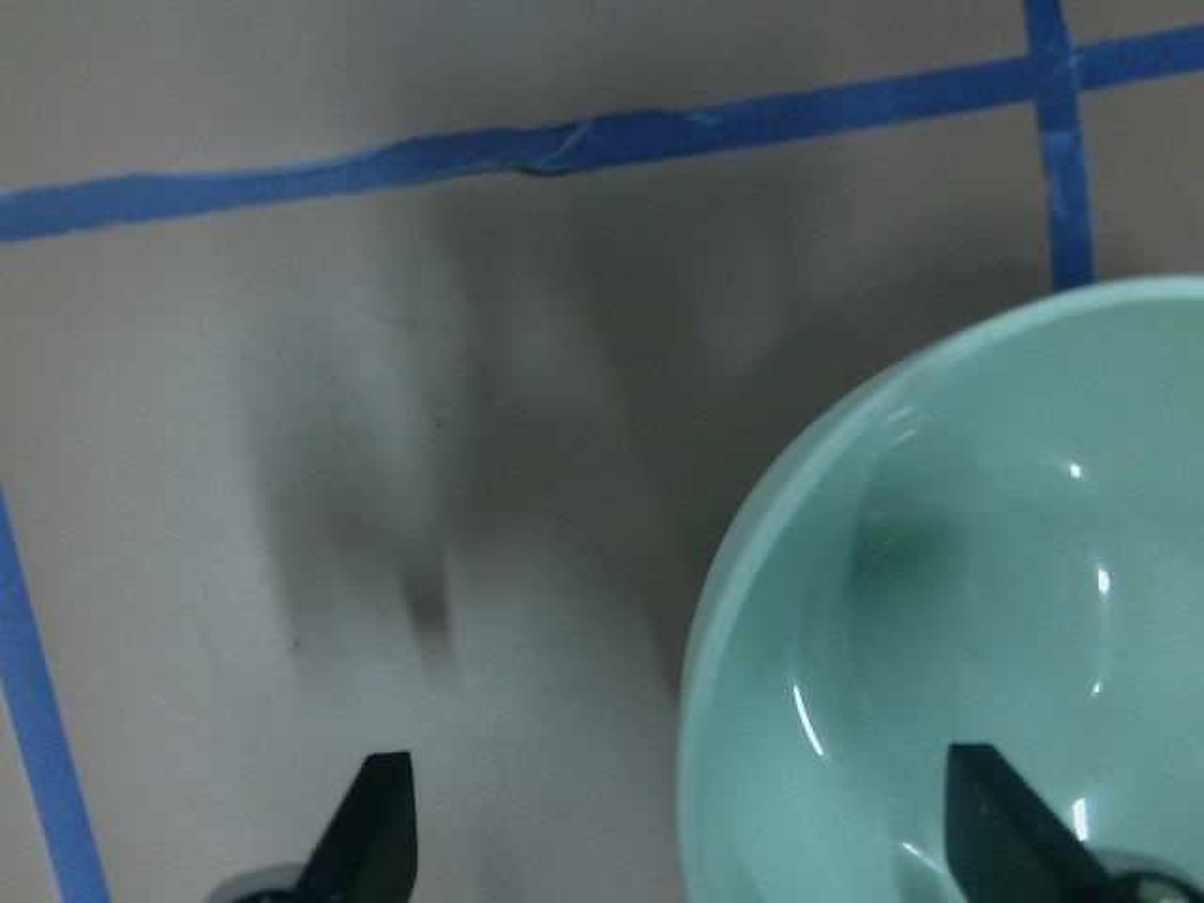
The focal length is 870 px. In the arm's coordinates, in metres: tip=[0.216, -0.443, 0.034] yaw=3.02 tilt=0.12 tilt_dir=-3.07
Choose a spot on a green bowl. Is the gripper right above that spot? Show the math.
Green bowl: at (967, 559)
Spot straight below the gripper: (674, 767)
Offset right in the image ~ 0.072 m
Offset up in the image ~ 0.030 m
Image right, in the arm's axes = (cos(yaw), sin(yaw)) = (cos(3.02), sin(3.02)) = (-0.993, 0.121)
Image up, in the arm's axes = (-sin(yaw), cos(yaw)) = (-0.121, -0.993)
Move = offset right * image right + offset up * image up = 0.072 * (-0.993, 0.121) + 0.030 * (-0.121, -0.993) = (-0.075, -0.021) m
Target = tip + move = (0.216, -0.443) + (-0.075, -0.021) = (0.141, -0.464) m
Length of the move = sqrt((-0.075)**2 + (-0.021)**2) = 0.078 m
Lined up (within 0.02 m)? 0.078 >= 0.02, so no
